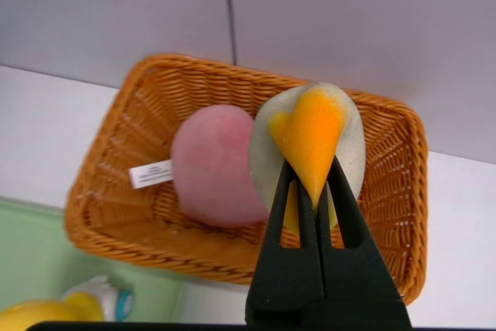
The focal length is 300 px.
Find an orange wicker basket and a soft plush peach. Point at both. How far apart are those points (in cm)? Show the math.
Orange wicker basket: pixel (128, 225), depth ≈ 26.9 cm
Soft plush peach: pixel (220, 201), depth ≈ 25.5 cm
Difference across the image ≈ 9.0 cm
Depth difference = 26.9 − 25.5 = 1.4 cm
Total distance = √(difference across the image² + depth difference²) = √(9.0² + 1.4²) = 9.1 cm
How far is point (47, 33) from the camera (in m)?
0.315
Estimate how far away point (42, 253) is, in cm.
30.3
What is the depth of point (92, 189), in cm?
25.1
